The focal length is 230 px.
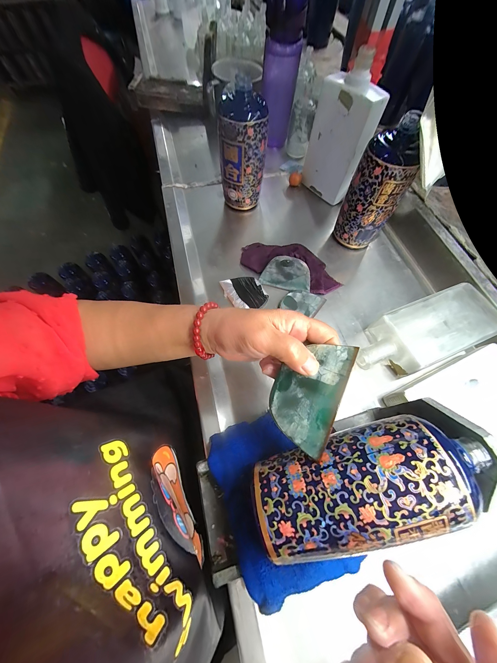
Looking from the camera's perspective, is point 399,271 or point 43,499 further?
point 399,271

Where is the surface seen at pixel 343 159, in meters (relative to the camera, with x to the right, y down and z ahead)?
(0.179, -0.323, 0.435)

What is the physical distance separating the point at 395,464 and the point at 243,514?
0.480 ft

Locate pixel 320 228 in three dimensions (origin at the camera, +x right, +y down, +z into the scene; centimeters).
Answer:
(15.1, -21.5, 48.6)

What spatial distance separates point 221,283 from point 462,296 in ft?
1.250

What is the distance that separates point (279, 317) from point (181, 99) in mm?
765

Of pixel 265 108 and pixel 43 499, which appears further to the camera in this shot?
pixel 265 108

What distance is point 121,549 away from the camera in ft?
0.529

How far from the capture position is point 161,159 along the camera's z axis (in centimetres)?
53.2

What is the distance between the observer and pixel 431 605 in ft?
0.397

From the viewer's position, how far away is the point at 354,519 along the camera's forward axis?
165mm

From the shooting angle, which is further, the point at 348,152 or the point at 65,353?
the point at 348,152

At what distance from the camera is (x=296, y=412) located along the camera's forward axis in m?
0.201

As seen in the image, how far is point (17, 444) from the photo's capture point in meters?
0.152

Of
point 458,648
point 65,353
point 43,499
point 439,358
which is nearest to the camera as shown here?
point 458,648

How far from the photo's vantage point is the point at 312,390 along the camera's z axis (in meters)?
0.202

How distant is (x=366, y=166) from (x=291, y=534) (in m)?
0.448

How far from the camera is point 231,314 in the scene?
0.216 metres

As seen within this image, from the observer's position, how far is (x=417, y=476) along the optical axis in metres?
0.165

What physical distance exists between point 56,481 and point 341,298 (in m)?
0.413

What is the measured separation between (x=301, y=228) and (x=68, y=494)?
526mm

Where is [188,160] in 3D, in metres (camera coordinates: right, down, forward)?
(-0.152, -0.432, 0.586)

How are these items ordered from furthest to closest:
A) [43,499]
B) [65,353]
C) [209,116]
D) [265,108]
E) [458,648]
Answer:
[209,116], [265,108], [65,353], [43,499], [458,648]
